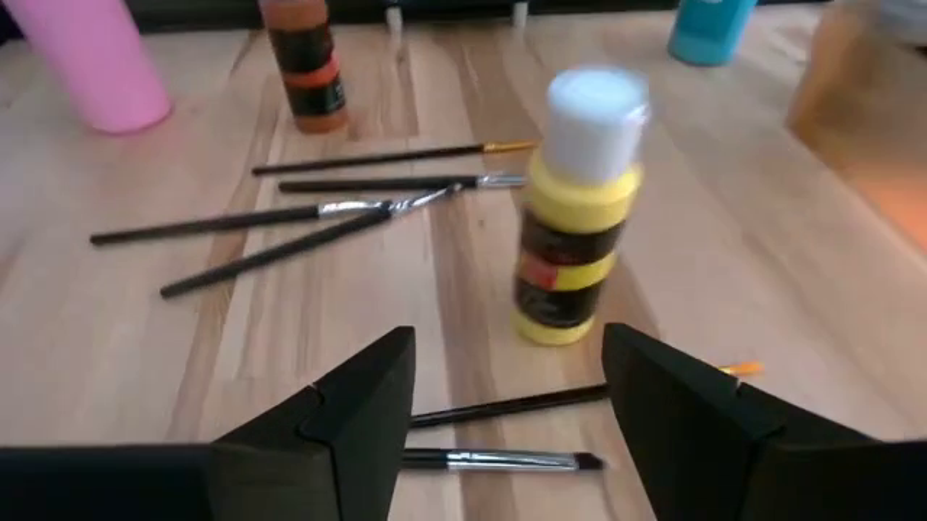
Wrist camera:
If one person said the brown bottle near [300, 70] is left of the pink bottle near [81, 34] and another said the pink bottle near [81, 34] is left of the brown bottle near [300, 70], which claim would be wrong, the first claim or the second claim?
the first claim
To pass between the yellow bottle near [584, 168] and the pink bottle near [81, 34] without going around either, which side of the pink bottle near [81, 34] should the fingers skim past, right or left?
right
If the wrist camera were aimed at the brown bottle near [300, 70], which way should it pan to aim at the yellow bottle near [584, 168], left or right?
right
